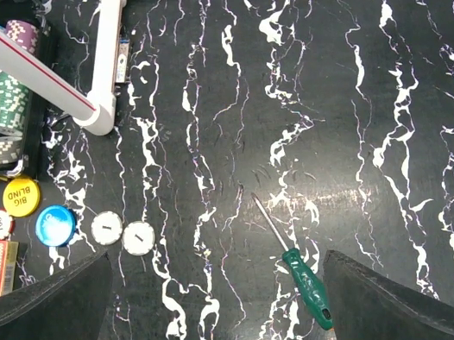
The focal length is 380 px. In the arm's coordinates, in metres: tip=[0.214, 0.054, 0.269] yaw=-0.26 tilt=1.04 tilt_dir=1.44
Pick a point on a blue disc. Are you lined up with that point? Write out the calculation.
Blue disc: at (56, 219)
Spot straight below the gripper: (270, 263)
Offset right in the picture ~ -0.255 m
Offset up in the picture ~ 0.056 m
Picture right, in the arm's axes = (cos(yaw), sin(yaw)) = (cos(-0.26), sin(-0.26)) = (0.966, -0.257)
Picture up, in the arm's axes = (-sin(yaw), cos(yaw)) = (0.257, 0.966)
Move = offset right * picture right + offset up * picture up = -0.255 * (0.966, -0.257) + 0.056 * (0.257, 0.966) = (-0.232, 0.120) m
Target = tip + move = (0.214, 0.054) + (-0.232, 0.120) = (-0.018, 0.174) m
Distance to move = sqrt((-0.232)**2 + 0.120**2) = 0.261 m
Lined up (within 0.02 m)? 0.261 >= 0.02, so no
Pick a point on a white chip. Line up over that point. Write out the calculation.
White chip: at (0, 222)
Spot straight below the gripper: (270, 263)
Offset right in the picture ~ -0.338 m
Offset up in the picture ~ 0.056 m
Picture right, in the arm's axes = (cos(yaw), sin(yaw)) = (cos(-0.26), sin(-0.26)) = (0.966, -0.257)
Picture up, in the arm's axes = (-sin(yaw), cos(yaw)) = (0.257, 0.966)
Move = offset right * picture right + offset up * picture up = -0.338 * (0.966, -0.257) + 0.056 * (0.257, 0.966) = (-0.312, 0.141) m
Target = tip + move = (0.214, 0.054) + (-0.312, 0.141) = (-0.098, 0.195) m
Distance to move = sqrt((-0.312)**2 + 0.141**2) = 0.342 m
Already lined up (within 0.02 m)? 0.342 >= 0.02, so no
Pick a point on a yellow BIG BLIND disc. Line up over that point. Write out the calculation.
Yellow BIG BLIND disc: at (20, 198)
Spot straight below the gripper: (270, 263)
Offset right in the picture ~ -0.309 m
Offset up in the picture ~ 0.084 m
Picture right, in the arm's axes = (cos(yaw), sin(yaw)) = (cos(-0.26), sin(-0.26)) = (0.966, -0.257)
Picture up, in the arm's axes = (-sin(yaw), cos(yaw)) = (0.257, 0.966)
Move = offset right * picture right + offset up * picture up = -0.309 * (0.966, -0.257) + 0.084 * (0.257, 0.966) = (-0.277, 0.161) m
Target = tip + move = (0.214, 0.054) + (-0.277, 0.161) = (-0.063, 0.215) m
Distance to move = sqrt((-0.277)**2 + 0.161**2) = 0.320 m
Already lined up (within 0.02 m)? 0.320 >= 0.02, so no
